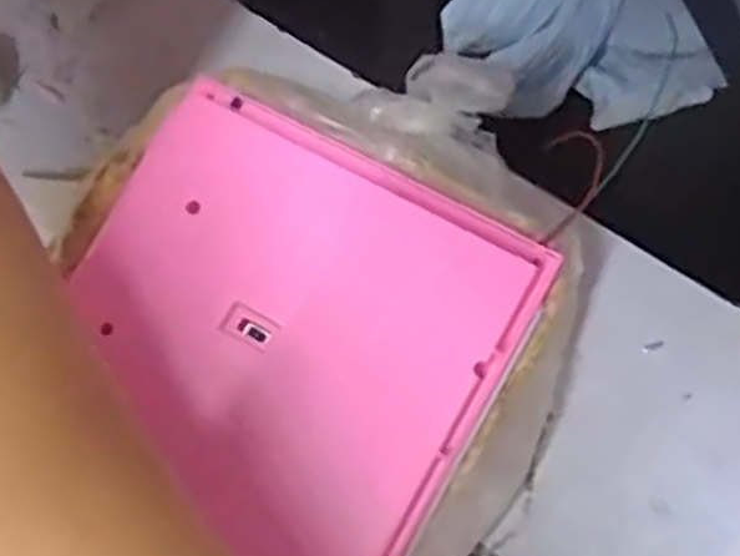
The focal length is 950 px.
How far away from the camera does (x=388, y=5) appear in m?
0.437

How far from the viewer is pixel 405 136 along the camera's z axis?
12.44 inches

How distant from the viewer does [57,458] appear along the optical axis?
0.569 ft

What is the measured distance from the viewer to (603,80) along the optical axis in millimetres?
407

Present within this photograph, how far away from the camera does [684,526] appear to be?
315 mm

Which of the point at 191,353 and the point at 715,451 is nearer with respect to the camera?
the point at 191,353

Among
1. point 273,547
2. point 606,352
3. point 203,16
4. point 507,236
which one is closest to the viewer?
point 273,547

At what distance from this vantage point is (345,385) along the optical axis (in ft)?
0.896

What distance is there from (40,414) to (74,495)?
0.016 m

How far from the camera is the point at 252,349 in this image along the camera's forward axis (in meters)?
0.277

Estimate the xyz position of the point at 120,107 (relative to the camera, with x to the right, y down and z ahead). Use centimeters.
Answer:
(-9.5, -6.4, 36.4)

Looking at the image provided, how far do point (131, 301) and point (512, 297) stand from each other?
114 millimetres

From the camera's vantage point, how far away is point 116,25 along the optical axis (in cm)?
36.9

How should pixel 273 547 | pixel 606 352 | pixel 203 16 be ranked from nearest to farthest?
pixel 273 547 → pixel 606 352 → pixel 203 16

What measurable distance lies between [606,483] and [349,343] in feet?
0.357

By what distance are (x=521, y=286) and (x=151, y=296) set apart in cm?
11.1

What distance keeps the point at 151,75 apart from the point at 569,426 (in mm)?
203

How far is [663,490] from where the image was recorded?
1.046 feet

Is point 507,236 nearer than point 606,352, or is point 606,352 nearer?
point 507,236

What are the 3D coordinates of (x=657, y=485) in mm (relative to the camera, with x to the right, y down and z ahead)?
(97, 70, 320)

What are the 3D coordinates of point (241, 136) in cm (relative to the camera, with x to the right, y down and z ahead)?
(-4.1, -4.4, 30.2)

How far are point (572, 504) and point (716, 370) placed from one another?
0.067 m

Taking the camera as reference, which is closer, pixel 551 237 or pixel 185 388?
pixel 185 388
